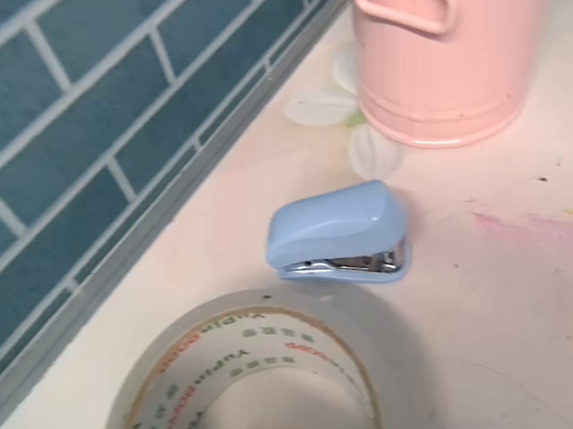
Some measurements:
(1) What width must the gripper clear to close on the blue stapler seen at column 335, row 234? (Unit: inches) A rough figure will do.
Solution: The blue stapler seen at column 335, row 234: about 2 inches.
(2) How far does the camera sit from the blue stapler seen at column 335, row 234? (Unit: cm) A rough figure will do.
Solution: Maybe 20 centimeters.
